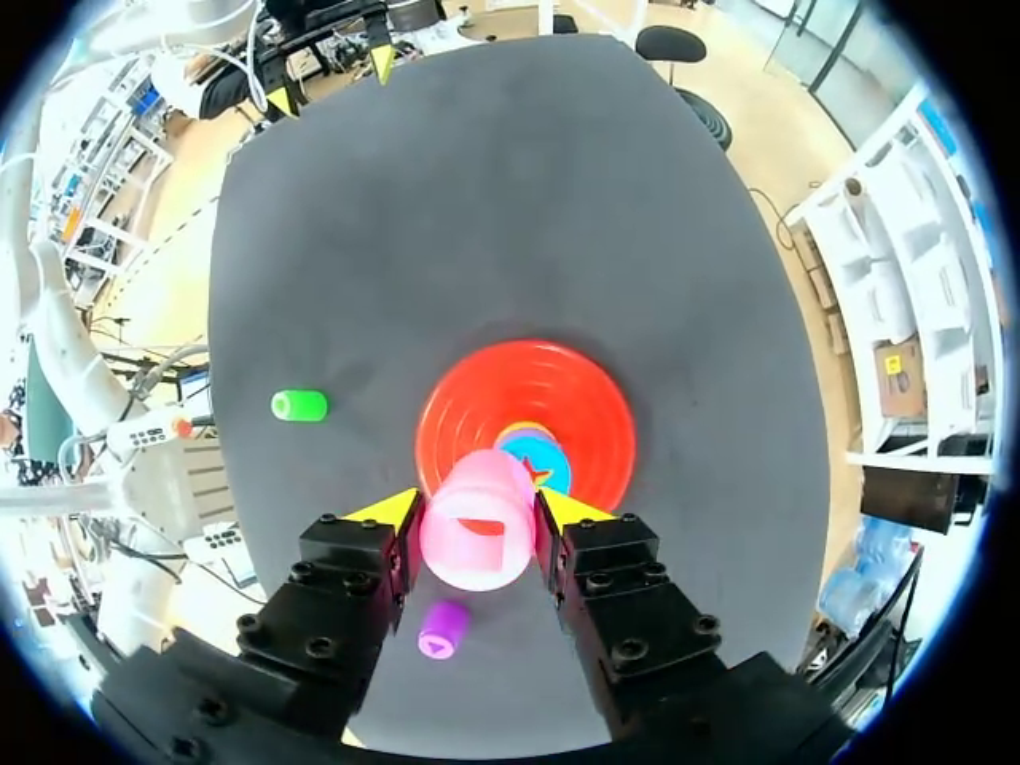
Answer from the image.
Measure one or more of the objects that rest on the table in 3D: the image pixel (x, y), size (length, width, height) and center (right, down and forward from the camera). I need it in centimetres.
1. purple plastic cylinder: [445, 625]; [3.4, 3.4, 5.3]; [-5.2, 21.0, 22.9] cm
2. green plastic cylinder: [302, 405]; [2.6, 2.5, 5.3]; [-17.8, 2.2, 25.1] cm

